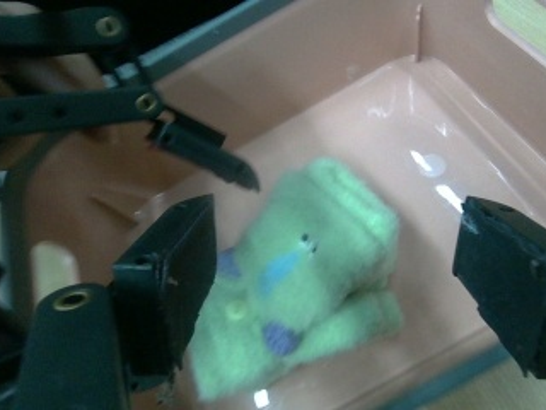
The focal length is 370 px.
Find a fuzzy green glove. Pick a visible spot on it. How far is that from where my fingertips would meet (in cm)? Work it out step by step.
Where the fingertips would meet: at (329, 226), depth ≈ 11.2 cm
Fuzzy green glove: at (299, 303), depth ≈ 16.1 cm
Forward = object depth - fingertip depth = 16.1 - 11.2 = 4.9 cm
Right of the fingertips ≈ -0.9 cm
Down from the fingertips ≈ 3.6 cm
Distance = sqrt(forward^2 + right^2 + down^2) = sqrt(4.9^2 + (-0.9)^2 + 3.6^2) = 6.1 cm
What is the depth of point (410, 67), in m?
0.252
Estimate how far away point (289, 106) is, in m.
0.251
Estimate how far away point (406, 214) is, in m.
0.212
